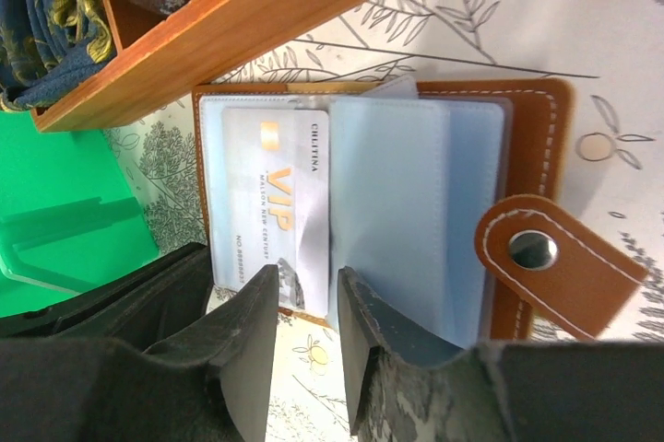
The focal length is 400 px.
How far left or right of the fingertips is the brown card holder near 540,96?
From here, 6.6 cm to the right.
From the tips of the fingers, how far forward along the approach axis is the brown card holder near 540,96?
1.8 cm along the approach axis.
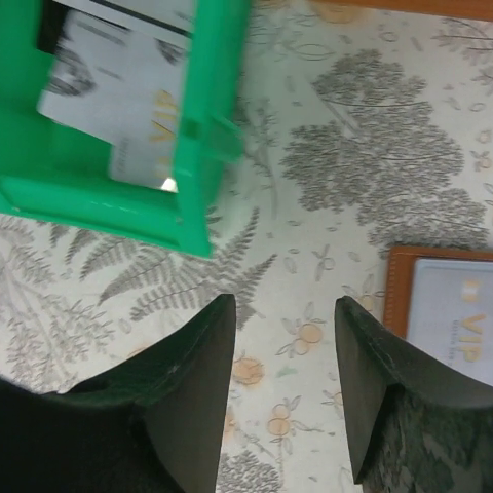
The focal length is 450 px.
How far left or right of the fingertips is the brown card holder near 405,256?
From here, 6.3 cm to the right.
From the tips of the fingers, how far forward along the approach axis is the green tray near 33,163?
9.4 cm along the approach axis.
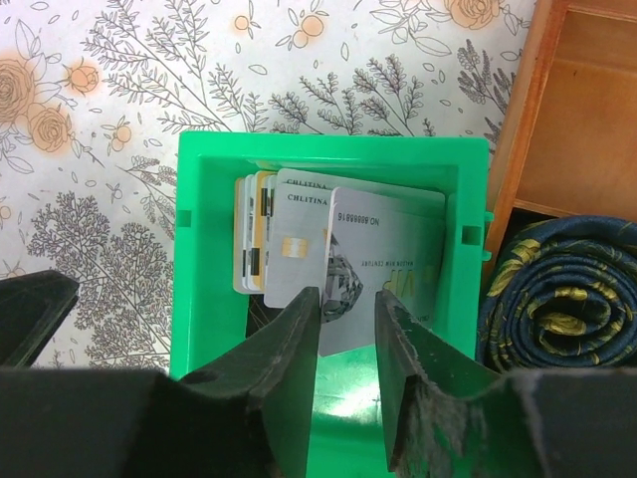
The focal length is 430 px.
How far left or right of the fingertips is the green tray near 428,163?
From here, 2.9 cm to the right.
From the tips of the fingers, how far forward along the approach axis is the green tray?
4.0 cm along the approach axis.
